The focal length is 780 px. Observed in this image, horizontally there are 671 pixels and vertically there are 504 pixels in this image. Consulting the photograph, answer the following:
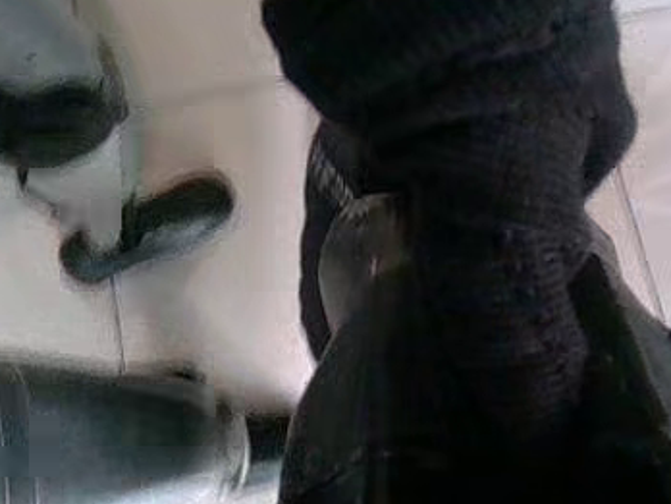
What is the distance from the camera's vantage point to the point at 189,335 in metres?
0.822

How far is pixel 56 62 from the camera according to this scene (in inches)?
19.28

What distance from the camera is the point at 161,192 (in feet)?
2.771

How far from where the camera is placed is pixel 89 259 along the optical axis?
2.646 ft

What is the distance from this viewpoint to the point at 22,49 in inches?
18.12

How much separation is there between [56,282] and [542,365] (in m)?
0.842

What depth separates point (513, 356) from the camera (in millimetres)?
65

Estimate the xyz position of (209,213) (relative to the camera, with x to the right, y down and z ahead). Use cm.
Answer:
(-12.9, -3.9, 83.1)

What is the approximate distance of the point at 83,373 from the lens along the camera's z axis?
354 mm

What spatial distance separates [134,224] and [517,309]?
757 millimetres

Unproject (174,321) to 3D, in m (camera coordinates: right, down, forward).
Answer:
(-0.165, 0.073, 0.827)

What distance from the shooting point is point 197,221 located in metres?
0.828

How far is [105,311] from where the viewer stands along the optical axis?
0.836 m

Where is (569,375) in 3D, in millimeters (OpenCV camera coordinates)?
(21, 11, 65)

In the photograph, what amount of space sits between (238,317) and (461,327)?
2.515 ft
